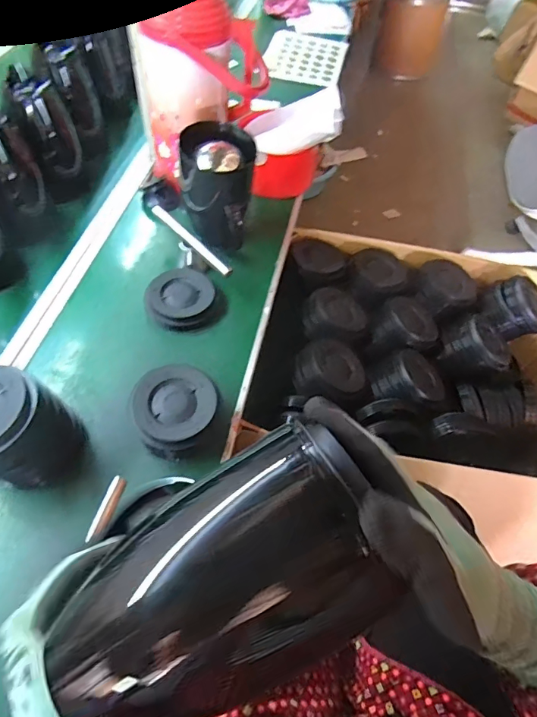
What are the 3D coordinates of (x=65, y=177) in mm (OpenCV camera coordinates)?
(-396, -353, 884)

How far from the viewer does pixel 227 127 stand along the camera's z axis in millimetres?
753

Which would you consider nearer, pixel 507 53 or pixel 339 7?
pixel 339 7

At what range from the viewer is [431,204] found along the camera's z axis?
7.364 ft

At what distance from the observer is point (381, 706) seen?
41.9cm

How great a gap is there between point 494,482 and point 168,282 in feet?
1.999

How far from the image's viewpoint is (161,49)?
746mm

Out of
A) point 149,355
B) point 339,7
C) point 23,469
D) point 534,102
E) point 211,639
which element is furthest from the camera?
point 534,102

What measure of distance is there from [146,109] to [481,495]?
91.1cm

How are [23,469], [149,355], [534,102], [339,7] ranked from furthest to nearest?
[534,102] → [339,7] → [149,355] → [23,469]

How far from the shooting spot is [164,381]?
60.5cm

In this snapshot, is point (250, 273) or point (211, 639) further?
point (250, 273)

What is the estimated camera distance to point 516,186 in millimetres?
1767

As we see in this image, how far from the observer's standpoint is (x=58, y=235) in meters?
0.902

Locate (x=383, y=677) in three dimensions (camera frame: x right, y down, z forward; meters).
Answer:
(0.108, 0.299, 0.425)

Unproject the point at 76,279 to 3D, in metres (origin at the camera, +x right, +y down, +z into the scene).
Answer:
(-0.347, -0.142, 0.820)

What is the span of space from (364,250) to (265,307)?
11.29 inches

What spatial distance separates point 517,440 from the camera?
0.813 m

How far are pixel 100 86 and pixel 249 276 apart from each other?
0.626 m

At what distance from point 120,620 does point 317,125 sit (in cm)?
87.9

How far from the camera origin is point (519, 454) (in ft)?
2.808

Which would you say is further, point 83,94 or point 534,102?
point 534,102

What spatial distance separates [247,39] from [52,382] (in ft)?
2.225
